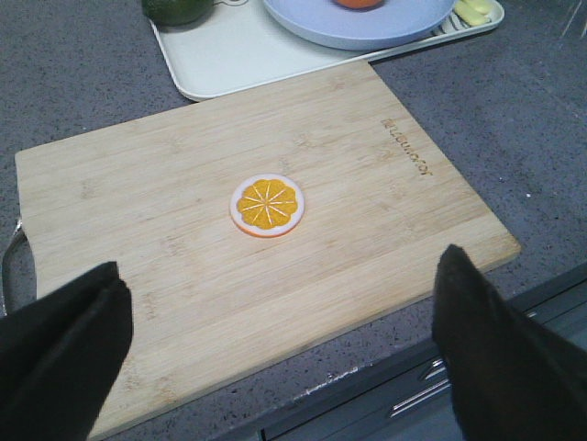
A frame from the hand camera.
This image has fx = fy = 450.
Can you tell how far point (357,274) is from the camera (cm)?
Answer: 31.2 centimetres.
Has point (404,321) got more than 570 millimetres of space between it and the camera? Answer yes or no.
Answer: No.
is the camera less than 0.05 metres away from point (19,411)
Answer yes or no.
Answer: No.
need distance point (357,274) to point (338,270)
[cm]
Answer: 1.3 centimetres.
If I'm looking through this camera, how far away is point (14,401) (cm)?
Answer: 6.7 centimetres.
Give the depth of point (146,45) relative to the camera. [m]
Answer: 0.483 metres.
